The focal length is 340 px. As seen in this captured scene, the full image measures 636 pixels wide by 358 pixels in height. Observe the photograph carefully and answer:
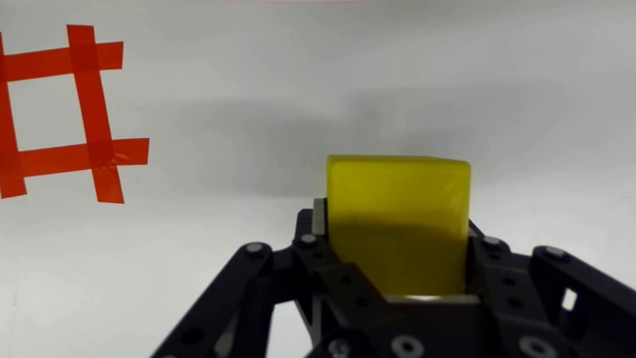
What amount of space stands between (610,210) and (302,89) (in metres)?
0.23

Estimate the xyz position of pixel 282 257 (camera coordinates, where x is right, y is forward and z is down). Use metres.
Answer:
(-0.011, 0.123, 0.029)

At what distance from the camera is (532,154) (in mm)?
235

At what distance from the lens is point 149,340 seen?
24.5cm

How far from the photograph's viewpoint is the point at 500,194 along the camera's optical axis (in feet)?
0.78

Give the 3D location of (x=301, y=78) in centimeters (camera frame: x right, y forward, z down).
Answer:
(-0.8, 23.3, -6.9)

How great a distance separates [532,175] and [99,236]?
1.008ft

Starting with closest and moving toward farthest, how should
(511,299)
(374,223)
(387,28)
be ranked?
(511,299) → (374,223) → (387,28)

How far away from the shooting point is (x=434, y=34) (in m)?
0.23

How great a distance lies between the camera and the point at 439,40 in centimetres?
23.0

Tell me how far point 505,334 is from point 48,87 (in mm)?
292

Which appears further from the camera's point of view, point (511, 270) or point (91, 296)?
point (91, 296)

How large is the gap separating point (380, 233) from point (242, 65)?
160 millimetres

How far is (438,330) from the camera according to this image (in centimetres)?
8.0

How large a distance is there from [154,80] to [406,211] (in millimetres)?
195

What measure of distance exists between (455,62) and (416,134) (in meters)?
0.06

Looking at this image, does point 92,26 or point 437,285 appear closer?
point 437,285

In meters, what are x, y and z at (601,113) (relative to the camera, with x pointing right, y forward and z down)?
(0.198, 0.233, -0.045)

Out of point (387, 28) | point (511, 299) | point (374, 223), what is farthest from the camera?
point (387, 28)

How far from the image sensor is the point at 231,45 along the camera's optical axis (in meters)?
0.23

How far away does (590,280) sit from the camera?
0.10 metres

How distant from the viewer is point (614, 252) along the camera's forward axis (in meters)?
0.24

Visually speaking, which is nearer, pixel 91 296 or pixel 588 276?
pixel 588 276
